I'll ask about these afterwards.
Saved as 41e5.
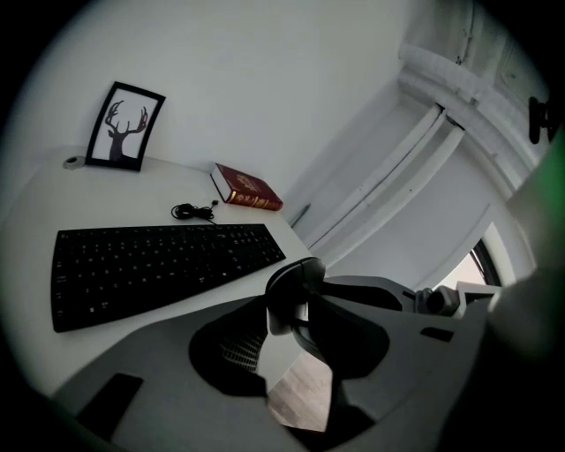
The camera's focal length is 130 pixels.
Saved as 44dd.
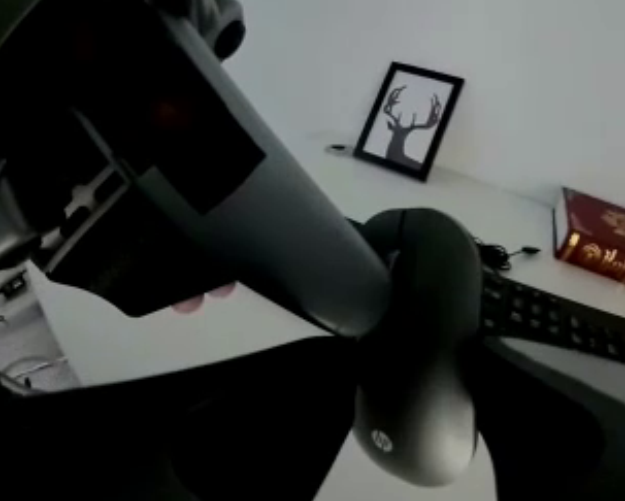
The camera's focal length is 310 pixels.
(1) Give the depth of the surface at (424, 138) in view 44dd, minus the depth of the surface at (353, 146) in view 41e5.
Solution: -329 mm.
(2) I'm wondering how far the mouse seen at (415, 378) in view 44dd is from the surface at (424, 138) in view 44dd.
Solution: Roughly 488 mm.
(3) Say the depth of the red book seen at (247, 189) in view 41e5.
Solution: Roughly 438 mm.
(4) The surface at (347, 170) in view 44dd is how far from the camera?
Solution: Roughly 527 mm.
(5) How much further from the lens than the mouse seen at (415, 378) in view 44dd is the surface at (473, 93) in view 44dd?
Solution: Roughly 355 mm.
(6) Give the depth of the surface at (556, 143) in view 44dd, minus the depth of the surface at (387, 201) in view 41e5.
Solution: -244 mm.
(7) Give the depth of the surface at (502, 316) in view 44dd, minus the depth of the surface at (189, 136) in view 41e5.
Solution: -64 mm.
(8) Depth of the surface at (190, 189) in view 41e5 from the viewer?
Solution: Roughly 317 mm.
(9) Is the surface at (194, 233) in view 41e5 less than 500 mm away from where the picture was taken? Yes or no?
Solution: Yes.
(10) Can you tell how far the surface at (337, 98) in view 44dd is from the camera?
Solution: Roughly 641 mm.
